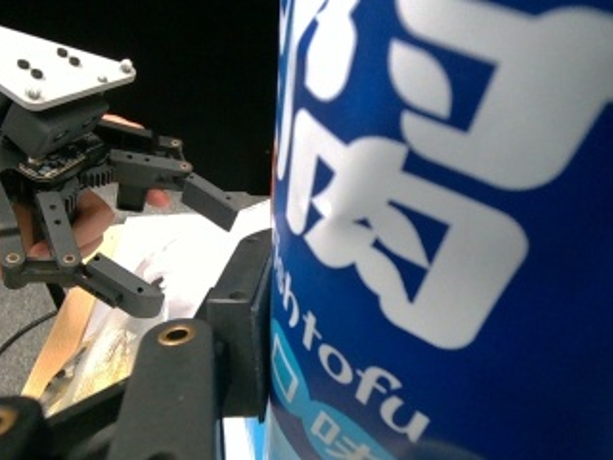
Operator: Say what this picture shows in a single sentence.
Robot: It shows a close-up of a blue container with white lettering beside a black gripper finger, with a second gripper and part of a hand on the left.
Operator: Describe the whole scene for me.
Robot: A blue container with large white characters fills the right side of the view, with a dark gripper finger next to it. On the left, a hand is behind another black gripper with a white plate on top. Behind them are some pale, flat items on a grey surface, and the background is dark.
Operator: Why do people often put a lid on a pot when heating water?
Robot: A lid keeps heat and steam in, so the water boils sooner.
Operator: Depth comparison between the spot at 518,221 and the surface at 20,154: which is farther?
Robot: The surface at 20,154
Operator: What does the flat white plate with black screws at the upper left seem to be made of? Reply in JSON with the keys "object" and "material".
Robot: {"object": "white plate", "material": "plastic"}
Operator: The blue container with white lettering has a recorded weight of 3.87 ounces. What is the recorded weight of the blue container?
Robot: The blue container's recorded weight is 3.87 ounces.
